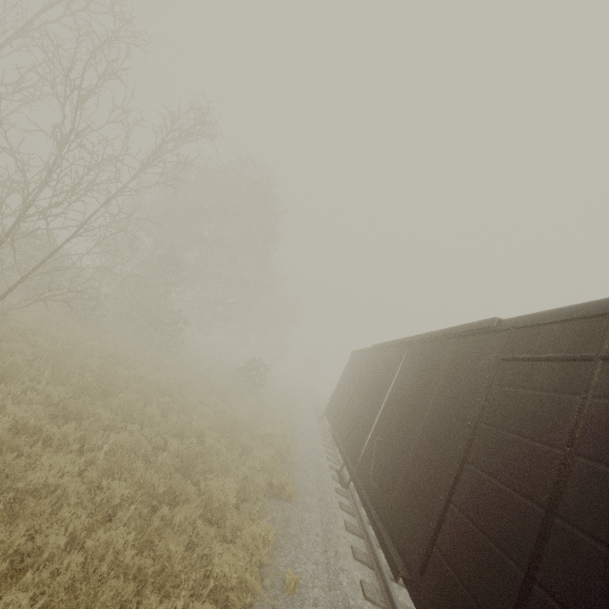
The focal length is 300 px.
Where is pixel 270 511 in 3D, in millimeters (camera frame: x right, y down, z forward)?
(-782, 4792, 7051)

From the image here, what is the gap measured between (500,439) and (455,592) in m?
1.55

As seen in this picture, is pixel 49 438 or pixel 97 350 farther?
pixel 97 350

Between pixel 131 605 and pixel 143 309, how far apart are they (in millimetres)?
17919

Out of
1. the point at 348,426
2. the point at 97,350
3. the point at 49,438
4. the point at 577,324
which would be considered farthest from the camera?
the point at 97,350

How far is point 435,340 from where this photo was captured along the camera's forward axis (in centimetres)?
639

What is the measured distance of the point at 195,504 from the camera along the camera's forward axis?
18.7 feet

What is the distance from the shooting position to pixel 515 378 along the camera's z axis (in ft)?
11.9

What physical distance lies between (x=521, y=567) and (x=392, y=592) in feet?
12.6

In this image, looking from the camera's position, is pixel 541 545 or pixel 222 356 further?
pixel 222 356

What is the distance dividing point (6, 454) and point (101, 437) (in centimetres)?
203

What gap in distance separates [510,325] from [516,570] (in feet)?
8.84

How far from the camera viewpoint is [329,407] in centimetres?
1530

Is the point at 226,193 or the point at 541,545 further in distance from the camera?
the point at 226,193

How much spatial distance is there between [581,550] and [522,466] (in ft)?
2.69

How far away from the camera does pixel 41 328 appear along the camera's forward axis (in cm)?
1096

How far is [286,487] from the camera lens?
25.4ft

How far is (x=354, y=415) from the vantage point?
32.3 ft

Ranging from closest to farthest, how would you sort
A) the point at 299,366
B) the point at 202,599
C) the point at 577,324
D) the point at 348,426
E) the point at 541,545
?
the point at 541,545, the point at 577,324, the point at 202,599, the point at 348,426, the point at 299,366

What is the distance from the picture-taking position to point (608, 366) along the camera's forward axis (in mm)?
2605

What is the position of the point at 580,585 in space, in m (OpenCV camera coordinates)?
(1.87, 1.90, 2.06)

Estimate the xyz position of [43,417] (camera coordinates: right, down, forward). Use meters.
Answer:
(-5.34, 2.30, 6.22)
